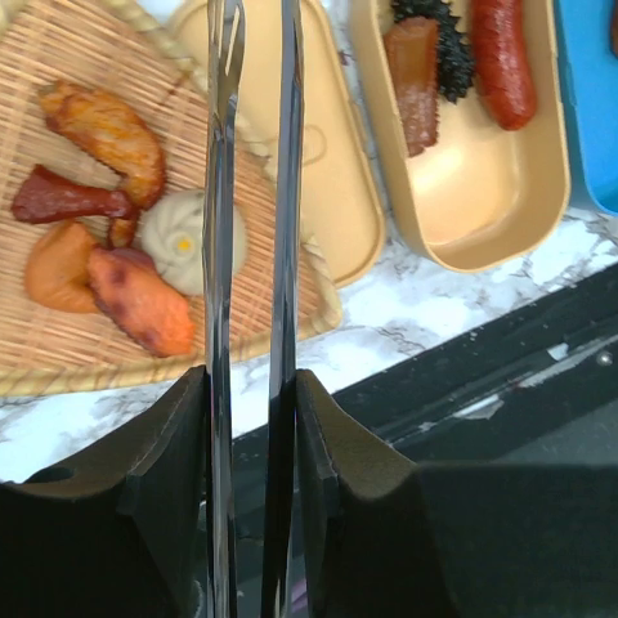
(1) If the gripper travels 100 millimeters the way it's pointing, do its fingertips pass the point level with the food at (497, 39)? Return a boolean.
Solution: false
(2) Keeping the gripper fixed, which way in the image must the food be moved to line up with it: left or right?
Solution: left
